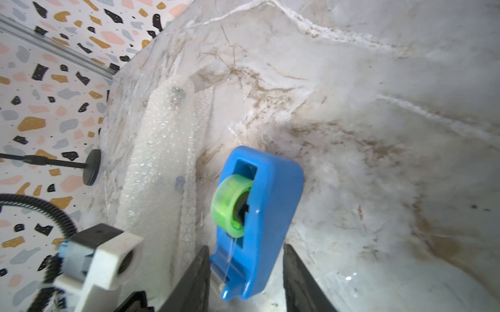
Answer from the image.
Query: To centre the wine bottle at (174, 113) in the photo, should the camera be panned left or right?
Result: left
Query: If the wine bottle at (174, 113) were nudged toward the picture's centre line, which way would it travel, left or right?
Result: right
